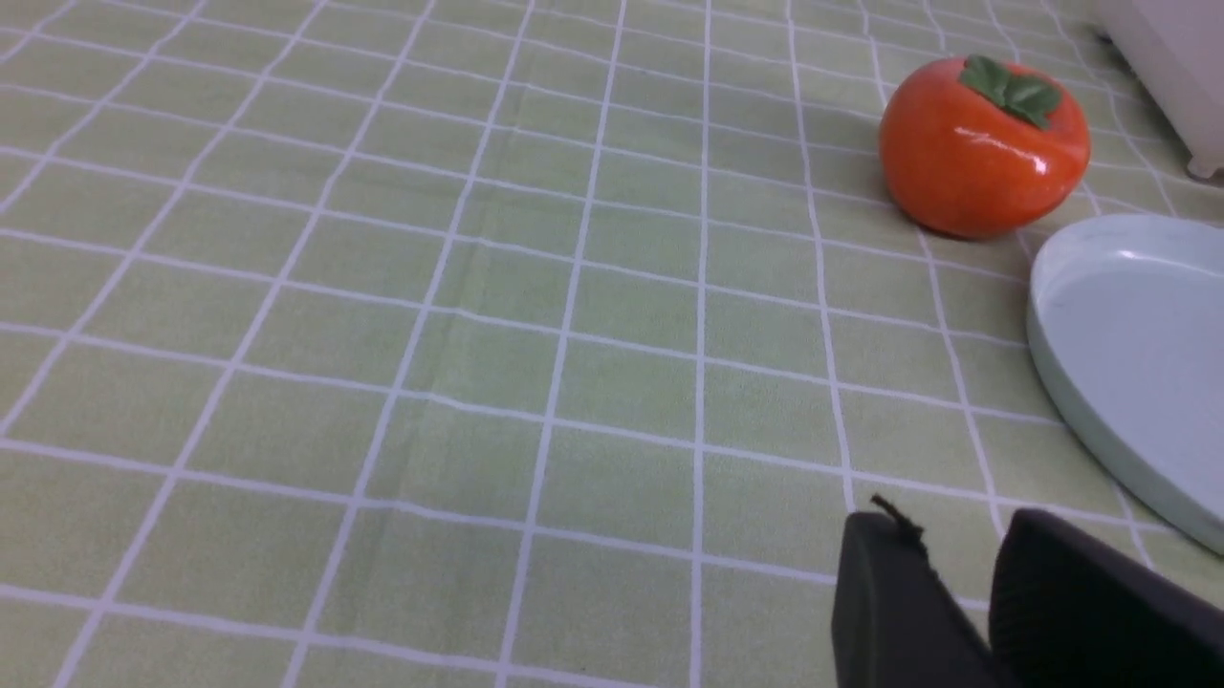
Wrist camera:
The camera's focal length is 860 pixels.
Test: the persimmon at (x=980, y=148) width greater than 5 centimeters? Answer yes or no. Yes.
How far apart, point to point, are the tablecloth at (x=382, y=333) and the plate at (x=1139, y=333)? The vector from the tablecloth at (x=382, y=333) to the plate at (x=1139, y=333) has a length of 26.9 centimeters.
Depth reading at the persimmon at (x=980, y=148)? Along the camera's viewing axis, the persimmon at (x=980, y=148) is 31.6 centimeters out.
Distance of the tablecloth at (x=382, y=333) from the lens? Looking through the camera, the tablecloth at (x=382, y=333) is about 26.1 centimeters away.
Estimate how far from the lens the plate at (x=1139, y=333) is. The plate at (x=1139, y=333) is at a depth of 31.9 centimeters.
